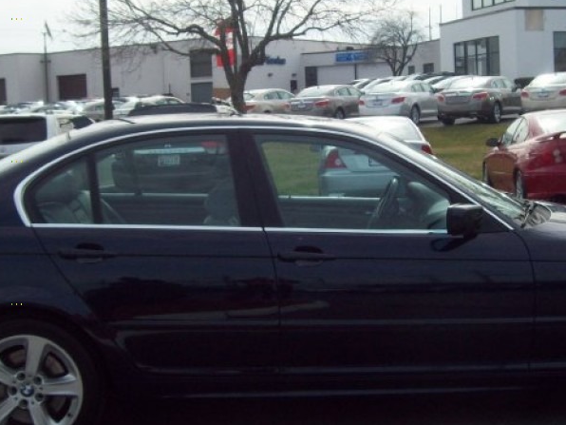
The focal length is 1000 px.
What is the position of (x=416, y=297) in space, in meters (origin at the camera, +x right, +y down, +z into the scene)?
(0.65, 0.41, 4.86)

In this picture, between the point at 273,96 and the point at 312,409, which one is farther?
the point at 273,96

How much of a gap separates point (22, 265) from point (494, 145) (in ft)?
34.8

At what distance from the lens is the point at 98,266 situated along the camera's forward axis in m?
4.85

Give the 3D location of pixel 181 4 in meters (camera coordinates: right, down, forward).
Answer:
(-2.76, -5.67, 27.14)

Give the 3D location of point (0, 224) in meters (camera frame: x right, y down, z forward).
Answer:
(-1.38, 0.06, 4.91)

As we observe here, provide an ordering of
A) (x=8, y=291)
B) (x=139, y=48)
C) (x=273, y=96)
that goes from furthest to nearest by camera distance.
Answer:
1. (x=273, y=96)
2. (x=139, y=48)
3. (x=8, y=291)

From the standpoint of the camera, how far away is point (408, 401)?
18.7ft

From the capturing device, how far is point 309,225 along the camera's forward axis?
4.97 meters

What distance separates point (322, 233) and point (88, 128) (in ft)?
4.76

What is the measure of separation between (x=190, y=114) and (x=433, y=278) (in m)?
1.71

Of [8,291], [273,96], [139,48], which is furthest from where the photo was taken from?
[273,96]

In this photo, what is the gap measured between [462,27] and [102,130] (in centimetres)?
5697

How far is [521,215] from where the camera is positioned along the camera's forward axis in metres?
5.25

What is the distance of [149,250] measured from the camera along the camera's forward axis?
4.87m

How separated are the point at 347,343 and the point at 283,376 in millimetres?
353

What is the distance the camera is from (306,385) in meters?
4.91

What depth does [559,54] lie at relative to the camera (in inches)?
2120

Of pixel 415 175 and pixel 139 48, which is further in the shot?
pixel 139 48

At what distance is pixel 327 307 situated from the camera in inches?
191

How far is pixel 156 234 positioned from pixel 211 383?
781mm

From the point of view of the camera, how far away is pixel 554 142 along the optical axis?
12.7m

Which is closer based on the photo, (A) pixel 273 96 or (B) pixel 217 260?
(B) pixel 217 260
